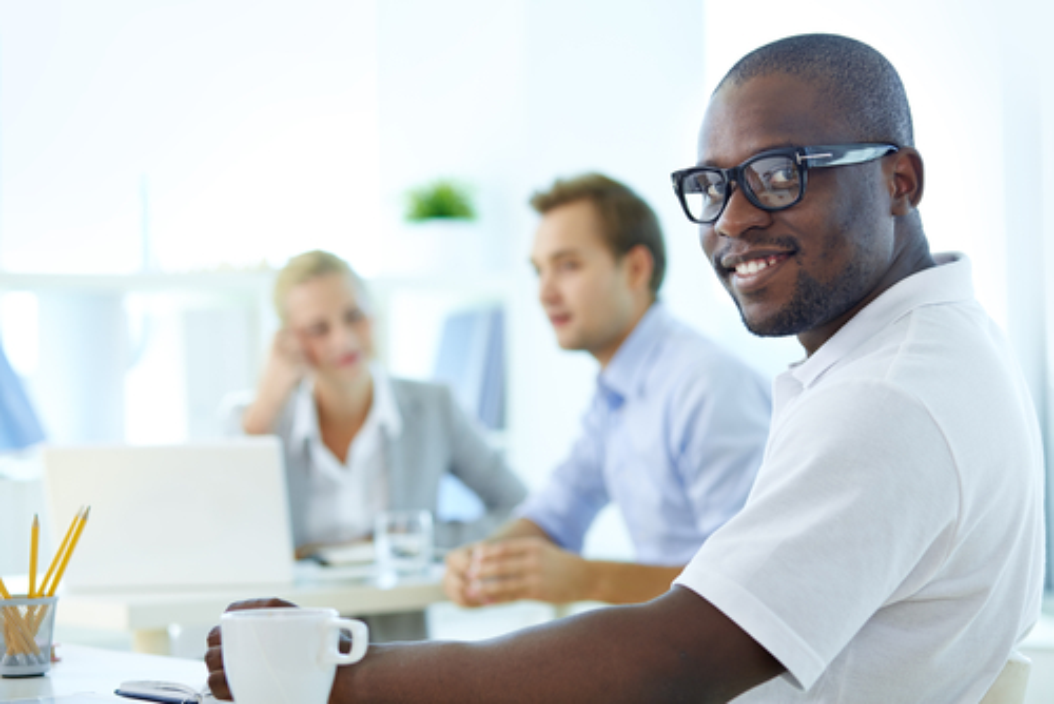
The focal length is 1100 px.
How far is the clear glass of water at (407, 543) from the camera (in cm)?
222.5
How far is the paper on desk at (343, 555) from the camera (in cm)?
228.9
